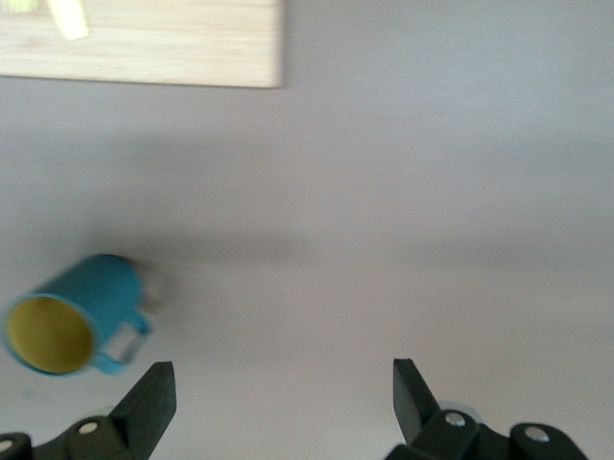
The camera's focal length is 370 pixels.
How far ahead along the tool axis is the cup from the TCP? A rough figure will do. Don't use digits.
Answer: nineteen centimetres
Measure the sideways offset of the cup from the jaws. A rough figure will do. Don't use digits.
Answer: twenty-three centimetres to the left
